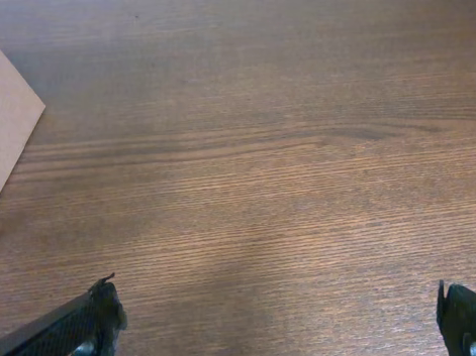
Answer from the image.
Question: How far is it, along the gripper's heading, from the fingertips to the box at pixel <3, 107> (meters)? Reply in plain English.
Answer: Moving straight along its axis, the tool tip reaches the level of the box at pixel <3, 107> after 0.161 meters.

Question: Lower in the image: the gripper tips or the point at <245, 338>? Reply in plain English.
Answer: The point at <245, 338> is lower in the image.

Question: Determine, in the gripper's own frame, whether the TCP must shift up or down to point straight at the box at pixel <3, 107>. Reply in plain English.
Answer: In the gripper's frame, pointing straight at the box at pixel <3, 107> requires the gripper to move up.

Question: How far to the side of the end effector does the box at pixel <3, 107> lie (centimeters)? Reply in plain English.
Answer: Compared with the fingertips, the box at pixel <3, 107> sits off to the side by 20.1 centimeters to the left.

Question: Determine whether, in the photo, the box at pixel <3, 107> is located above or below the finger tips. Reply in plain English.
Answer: In the photo, the box at pixel <3, 107> is above the finger tips.

